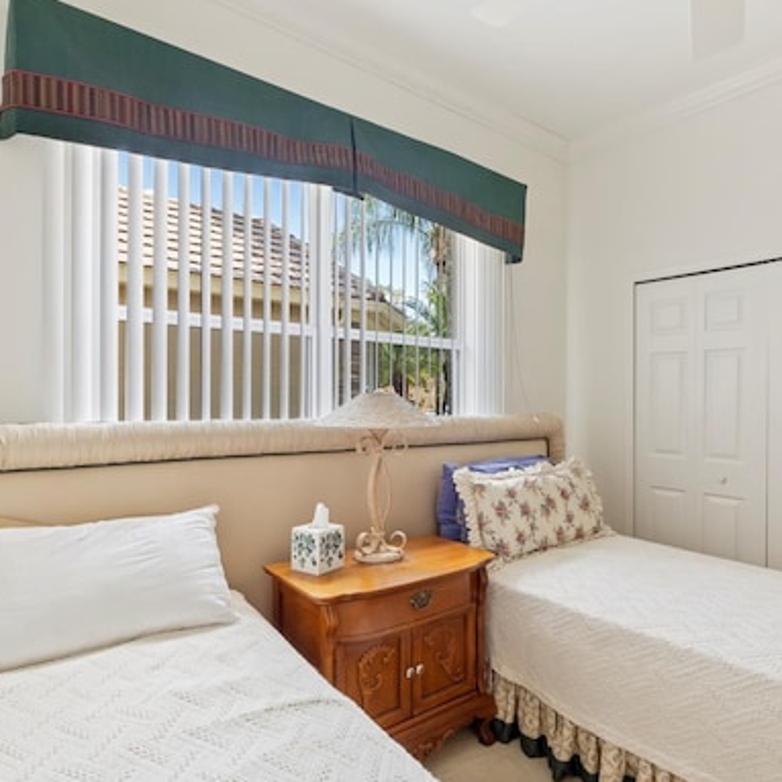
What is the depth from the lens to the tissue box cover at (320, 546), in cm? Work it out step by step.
Opposite edges: (289, 549), (345, 549)
True span across the line of sight: about 18.6 cm
Span in the image = 345 - 289 = 56 px
Focal length: about 570 px
Depth = focal length * true span / span in the image = 570 * 18.6 / 56 = 189.3 cm
